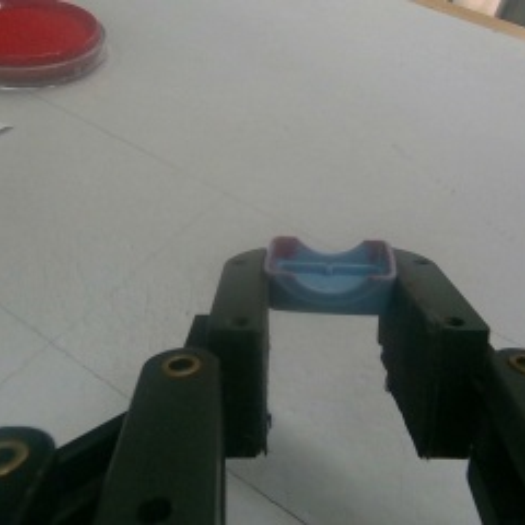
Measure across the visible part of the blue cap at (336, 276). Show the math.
Actual size ≈ 2.2 cm
Opposite edges: (265, 273), (393, 279)
Apparent size = sqrt((393 - 265)^2 + (279 - 273)^2) = 128 px
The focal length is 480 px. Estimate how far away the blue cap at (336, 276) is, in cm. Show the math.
Depth = focal length * actual size / apparent size = 480 * 2.2 / 128 = 8.2 cm
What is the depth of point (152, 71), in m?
0.26
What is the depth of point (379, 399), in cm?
14.8
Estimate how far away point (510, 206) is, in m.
0.22
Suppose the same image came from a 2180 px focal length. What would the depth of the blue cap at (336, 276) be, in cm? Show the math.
Depth = focal length * actual size / apparent size = 2180 * 2.2 / 128 = 37.5 cm
